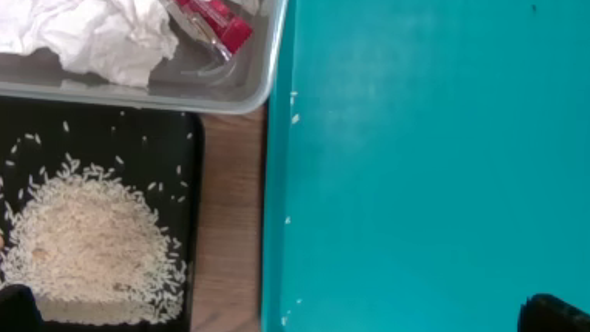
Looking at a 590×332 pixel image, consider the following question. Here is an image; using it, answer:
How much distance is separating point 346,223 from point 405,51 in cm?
13.7

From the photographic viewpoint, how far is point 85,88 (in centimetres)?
30.5

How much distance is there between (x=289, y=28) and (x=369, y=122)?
9.2 centimetres

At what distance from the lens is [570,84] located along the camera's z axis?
387 mm

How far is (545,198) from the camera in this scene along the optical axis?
15.83 inches

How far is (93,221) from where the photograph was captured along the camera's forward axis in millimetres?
370

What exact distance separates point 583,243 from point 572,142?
8.3 cm

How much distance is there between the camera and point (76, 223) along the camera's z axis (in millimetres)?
369

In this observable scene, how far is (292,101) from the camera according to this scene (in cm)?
37.0

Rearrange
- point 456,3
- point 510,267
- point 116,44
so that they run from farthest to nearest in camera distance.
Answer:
point 510,267
point 456,3
point 116,44

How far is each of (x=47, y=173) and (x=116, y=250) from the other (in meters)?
0.076

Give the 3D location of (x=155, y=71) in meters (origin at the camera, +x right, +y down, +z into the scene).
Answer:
(-0.097, -0.066, 0.344)

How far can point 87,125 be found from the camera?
359 millimetres

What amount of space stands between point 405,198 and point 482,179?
6.3 cm

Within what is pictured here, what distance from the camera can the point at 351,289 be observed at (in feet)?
1.314

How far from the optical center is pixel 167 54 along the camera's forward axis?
330mm

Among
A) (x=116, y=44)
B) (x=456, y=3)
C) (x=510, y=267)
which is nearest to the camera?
(x=116, y=44)

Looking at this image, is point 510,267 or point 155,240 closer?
point 155,240

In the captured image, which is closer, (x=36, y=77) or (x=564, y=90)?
(x=36, y=77)

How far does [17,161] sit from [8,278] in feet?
0.292

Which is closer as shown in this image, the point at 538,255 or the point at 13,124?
the point at 13,124

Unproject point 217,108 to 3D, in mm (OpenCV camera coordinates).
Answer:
(-43, -31, 272)

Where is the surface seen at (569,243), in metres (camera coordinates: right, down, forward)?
(0.220, 0.062, 0.410)
